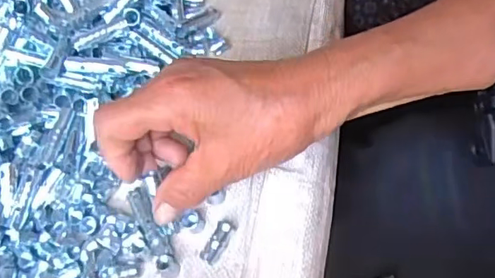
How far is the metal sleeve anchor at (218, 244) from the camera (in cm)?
30.7
